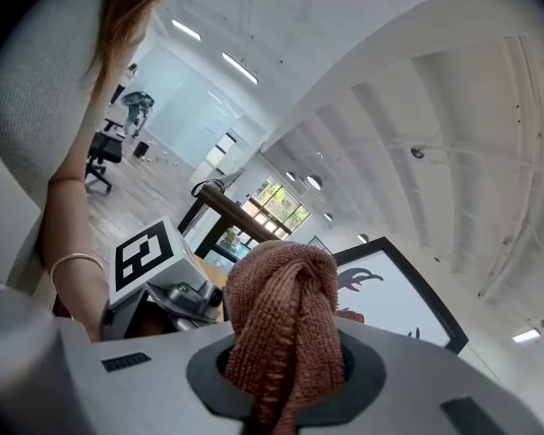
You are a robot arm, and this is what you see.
At what distance from the camera does the cloth at <281, 309> appear? Answer in a sentence. Answer: The camera is separated from the cloth at <281, 309> by 0.06 m.
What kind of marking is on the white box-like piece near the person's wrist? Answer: A black and white square marker
Measure the straight-line distance from the surface at <346, 124> to the cloth at <281, 309>. Answer in a sentence. Answer: Going straight from the surface at <346, 124> to the cloth at <281, 309> covers 4.46 m.
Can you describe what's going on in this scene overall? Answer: This is a tilted, wide-angle view of a bright indoor space with a white beamed ceiling, ceiling lights and a window in the background. A bunched-up fabric fills the lower middle, while a person's arm wearing a bracelet is on the left beside a device carrying a printed marker. Farther back there are a wheeled chair and a dark-framed picture.
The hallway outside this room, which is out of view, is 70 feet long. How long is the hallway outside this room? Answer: 70 feet
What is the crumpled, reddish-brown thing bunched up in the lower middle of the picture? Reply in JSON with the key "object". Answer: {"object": "cloth"}
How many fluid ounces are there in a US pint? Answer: There are 16 US fluid ounces in a US pint.
